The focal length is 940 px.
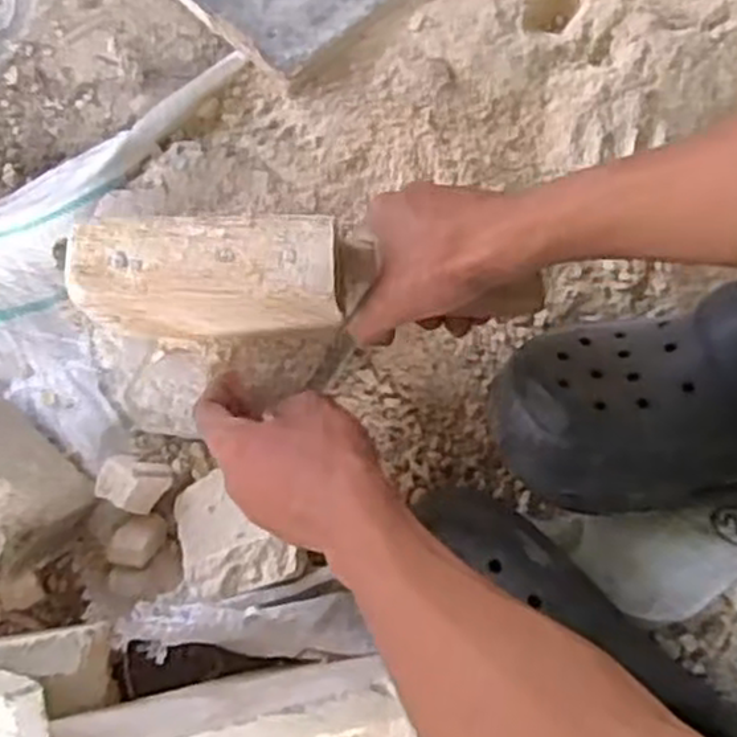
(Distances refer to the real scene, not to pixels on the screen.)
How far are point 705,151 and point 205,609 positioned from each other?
376 mm

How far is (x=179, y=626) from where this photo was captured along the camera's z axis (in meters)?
0.56

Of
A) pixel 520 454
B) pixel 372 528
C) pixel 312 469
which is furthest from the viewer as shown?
pixel 520 454

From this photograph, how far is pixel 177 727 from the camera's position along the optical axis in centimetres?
48.4

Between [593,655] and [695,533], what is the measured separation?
11.31 inches

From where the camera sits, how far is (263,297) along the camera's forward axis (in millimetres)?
484

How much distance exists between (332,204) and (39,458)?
0.25 m

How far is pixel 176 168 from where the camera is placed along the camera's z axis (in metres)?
0.62

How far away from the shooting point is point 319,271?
1.579 feet

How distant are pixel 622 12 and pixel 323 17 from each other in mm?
212

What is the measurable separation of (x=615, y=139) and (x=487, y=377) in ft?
0.59

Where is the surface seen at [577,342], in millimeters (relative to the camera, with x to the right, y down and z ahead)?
(129, -17, 584)

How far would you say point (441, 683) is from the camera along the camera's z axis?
1.081 ft

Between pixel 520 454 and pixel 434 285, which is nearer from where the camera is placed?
pixel 434 285

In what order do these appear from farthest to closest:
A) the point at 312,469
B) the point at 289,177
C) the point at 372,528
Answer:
the point at 289,177 > the point at 312,469 > the point at 372,528

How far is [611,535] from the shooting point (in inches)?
23.17

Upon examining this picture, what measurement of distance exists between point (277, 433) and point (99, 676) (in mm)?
184

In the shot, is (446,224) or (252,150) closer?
(446,224)

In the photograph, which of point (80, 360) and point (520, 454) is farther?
point (80, 360)

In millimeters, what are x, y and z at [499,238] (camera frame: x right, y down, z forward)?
(64, -63, 455)

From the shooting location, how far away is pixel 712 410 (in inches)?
21.34

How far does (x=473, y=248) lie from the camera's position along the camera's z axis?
466mm

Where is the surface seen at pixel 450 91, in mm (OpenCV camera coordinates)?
(58, -196, 650)
